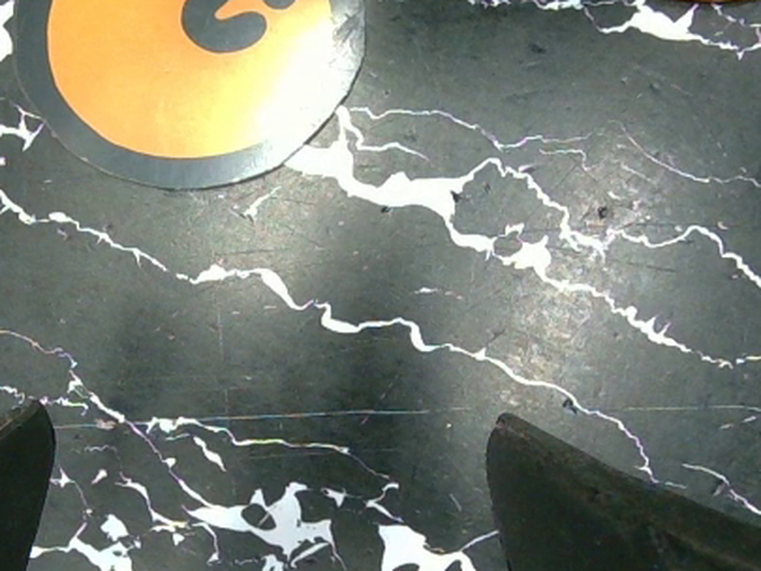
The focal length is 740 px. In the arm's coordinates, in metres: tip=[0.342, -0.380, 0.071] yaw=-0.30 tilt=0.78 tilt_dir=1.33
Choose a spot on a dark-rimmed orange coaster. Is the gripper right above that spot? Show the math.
Dark-rimmed orange coaster: pixel (188, 12)
Where the gripper would land: (278, 389)
Offset right in the image ≈ -0.024 m
Offset up in the image ≈ 0.099 m
Image right, in the arm's axes = (cos(yaw), sin(yaw)) = (cos(-0.30), sin(-0.30)) = (0.955, -0.296)
Image up, in the arm's axes = (-sin(yaw), cos(yaw)) = (0.296, 0.955)
Move = offset right × image right + offset up × image up = -0.024 × (0.955, -0.296) + 0.099 × (0.296, 0.955) = (0.006, 0.102) m
Goal = tip + move = (0.342, -0.380) + (0.006, 0.102) = (0.348, -0.278) m
Length of the move = √(0.006² + 0.102²) = 0.102 m
Lined up (within 0.02 m)? 0.102 ≥ 0.02, so no
